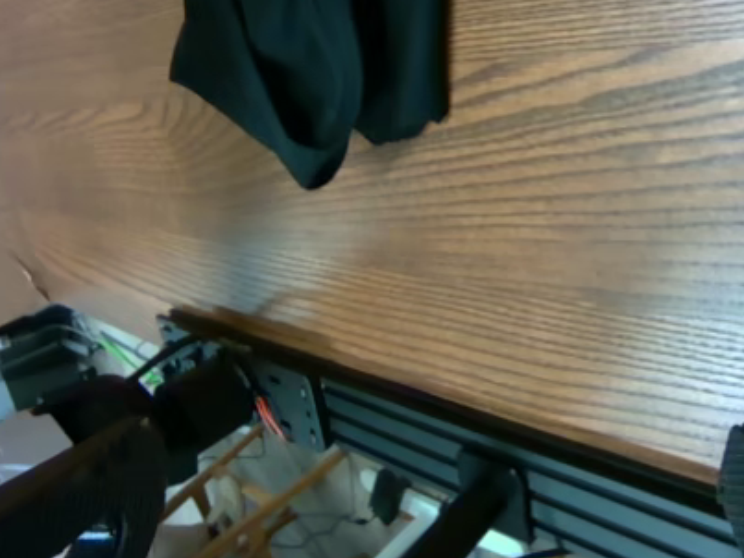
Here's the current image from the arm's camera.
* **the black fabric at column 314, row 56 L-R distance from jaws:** 0.075 m left
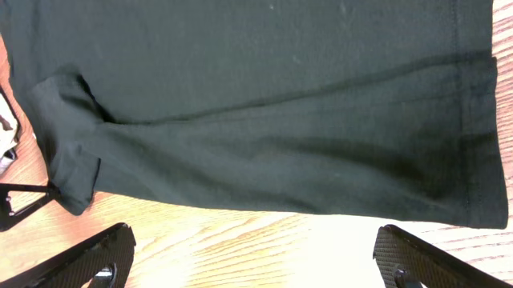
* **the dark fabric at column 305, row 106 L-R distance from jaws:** 0.044 m right
